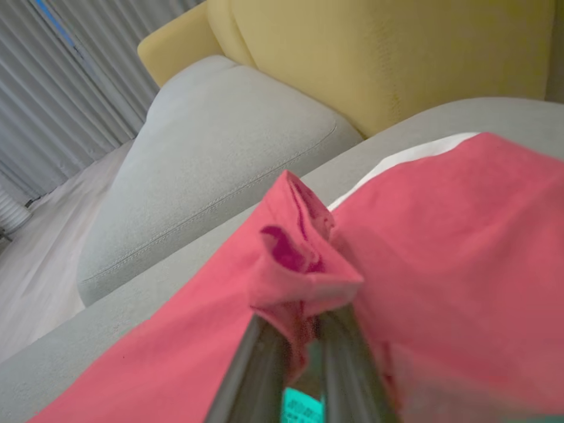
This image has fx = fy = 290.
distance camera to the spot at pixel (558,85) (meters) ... 0.444
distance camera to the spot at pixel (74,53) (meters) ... 2.856
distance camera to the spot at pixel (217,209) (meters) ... 0.459
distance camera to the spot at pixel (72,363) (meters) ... 0.241
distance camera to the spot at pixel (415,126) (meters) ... 0.317
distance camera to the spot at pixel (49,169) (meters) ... 3.240
